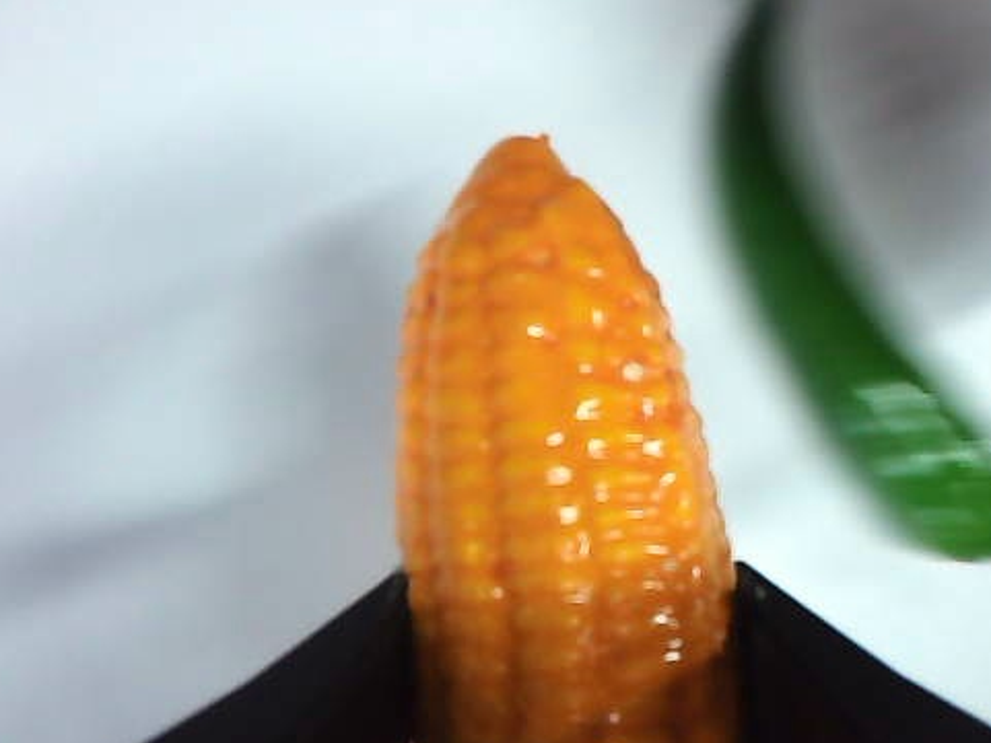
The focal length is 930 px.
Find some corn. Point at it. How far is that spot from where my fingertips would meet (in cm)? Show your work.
Where the fingertips would meet: pixel (575, 595), depth ≈ 13.3 cm
Corn: pixel (561, 591), depth ≈ 10.4 cm
Forward = object depth - fingertip depth = 10.4 - 13.3 = -2.9 cm
Right of the fingertips ≈ -0.2 cm
Down from the fingertips ≈ -0.6 cm
Straight-line distance = sqrt(forward^2 + right^2 + down^2) = sqrt((-2.9)^2 + (-0.2)^2 + (-0.6)^2) = 3.0 cm
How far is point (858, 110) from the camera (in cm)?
23.4
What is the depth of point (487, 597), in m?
0.107
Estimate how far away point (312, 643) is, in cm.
10.4
